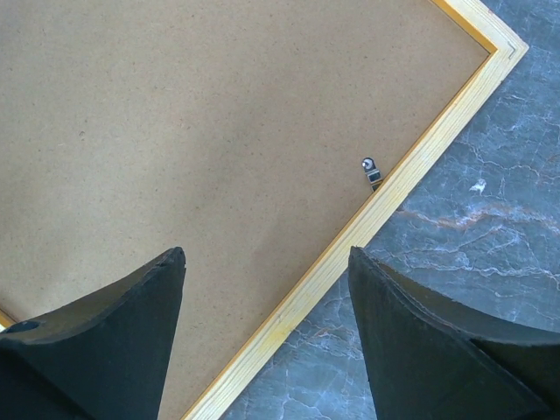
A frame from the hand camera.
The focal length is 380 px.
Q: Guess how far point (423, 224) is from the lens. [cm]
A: 24.0 centimeters
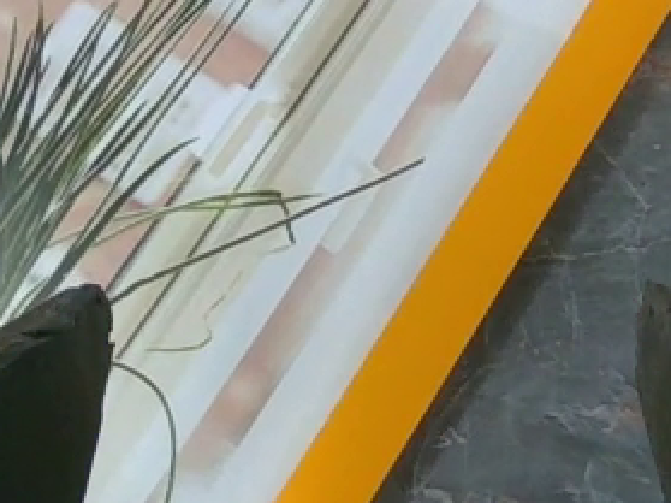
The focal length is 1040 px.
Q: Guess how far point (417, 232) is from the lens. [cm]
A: 28.6 centimeters
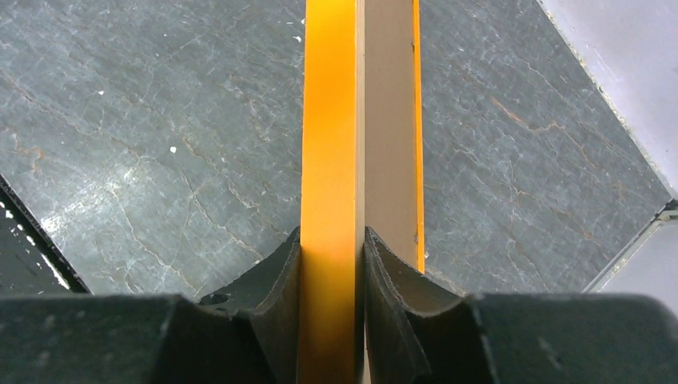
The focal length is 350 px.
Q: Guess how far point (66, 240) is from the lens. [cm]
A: 35.6 centimeters
